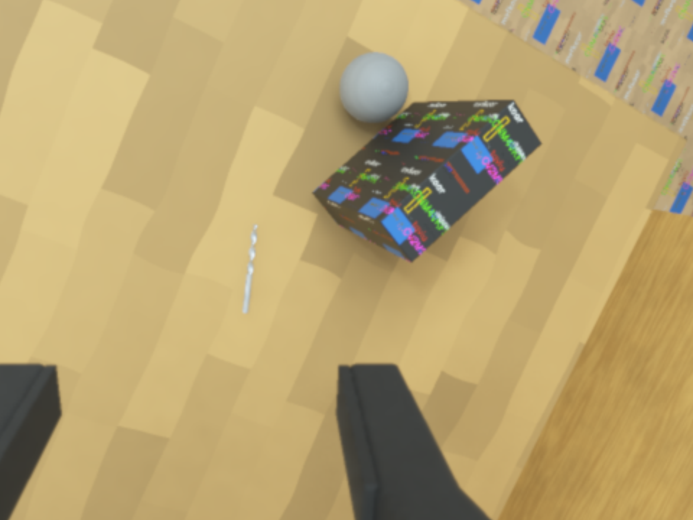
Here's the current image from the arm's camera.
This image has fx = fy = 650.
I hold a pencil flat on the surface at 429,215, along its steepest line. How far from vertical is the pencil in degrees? 90°
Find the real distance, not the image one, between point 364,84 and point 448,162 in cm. 8.3 cm
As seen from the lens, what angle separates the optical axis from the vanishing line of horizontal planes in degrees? 66°
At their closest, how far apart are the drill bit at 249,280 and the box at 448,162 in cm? 3.9 cm
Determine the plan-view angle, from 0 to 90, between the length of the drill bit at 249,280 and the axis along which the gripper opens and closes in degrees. 84°
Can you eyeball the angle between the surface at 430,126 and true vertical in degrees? 0°
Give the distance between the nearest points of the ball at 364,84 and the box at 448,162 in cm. 0.8 cm
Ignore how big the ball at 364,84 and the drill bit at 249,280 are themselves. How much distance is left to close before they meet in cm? 8.5 cm
